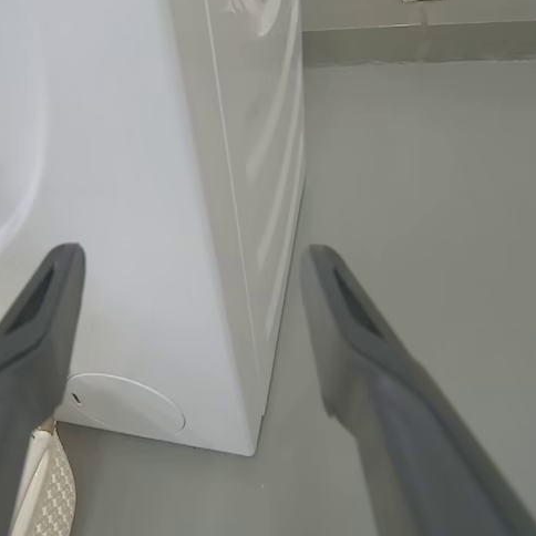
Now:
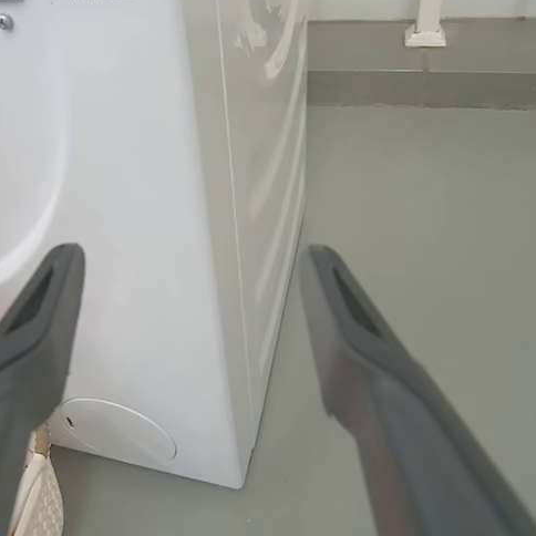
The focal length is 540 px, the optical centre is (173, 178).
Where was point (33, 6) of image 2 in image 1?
out of view
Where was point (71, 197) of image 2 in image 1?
[57, 168]
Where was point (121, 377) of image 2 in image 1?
[124, 348]
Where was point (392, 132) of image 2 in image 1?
[393, 89]
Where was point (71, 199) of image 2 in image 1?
[57, 171]
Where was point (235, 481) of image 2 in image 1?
[246, 448]
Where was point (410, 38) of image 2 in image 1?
out of view
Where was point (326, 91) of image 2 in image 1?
[322, 52]
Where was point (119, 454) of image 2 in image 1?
[128, 427]
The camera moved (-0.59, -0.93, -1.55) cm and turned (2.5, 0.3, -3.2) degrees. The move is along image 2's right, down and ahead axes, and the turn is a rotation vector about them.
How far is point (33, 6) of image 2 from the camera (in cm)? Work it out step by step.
In image 1: out of view, so can't triangulate
Depth ≈ 25.1 cm
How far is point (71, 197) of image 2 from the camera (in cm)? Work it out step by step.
In image 1: (57, 168)
Lens distortion: small
Corrected for the turn = (57, 168) rotated by (-2.5, -0.3, 3.2) degrees = (54, 185)
Parallax in x = 54 - 71 = -17 px
Pixels from centre = 54 - 173 = -119 px
Depth = (focal length · move right - pixels from centre · move ahead) / parallax = (540 · (-0.59) - (-119) · (-1.55)) / (-17) = (-318.6 - 184.45) / (-17) = -503.05 / (-17) = 29.6 cm
